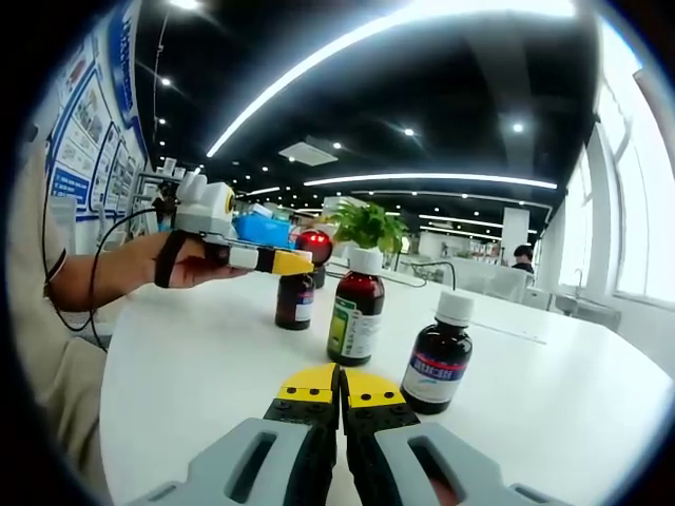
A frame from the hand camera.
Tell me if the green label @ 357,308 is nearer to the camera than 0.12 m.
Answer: nope
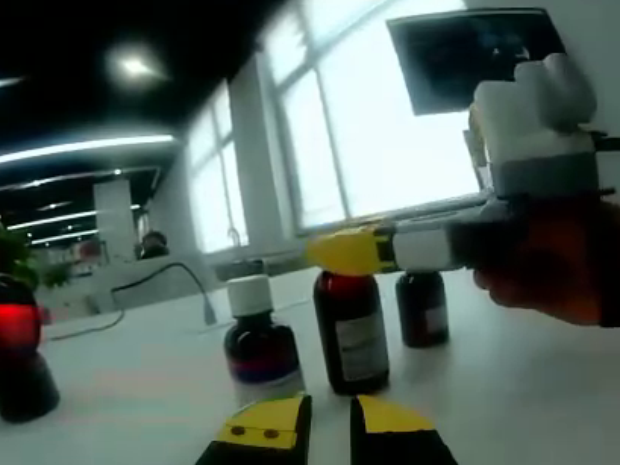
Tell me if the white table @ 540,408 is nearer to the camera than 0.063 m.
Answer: nope
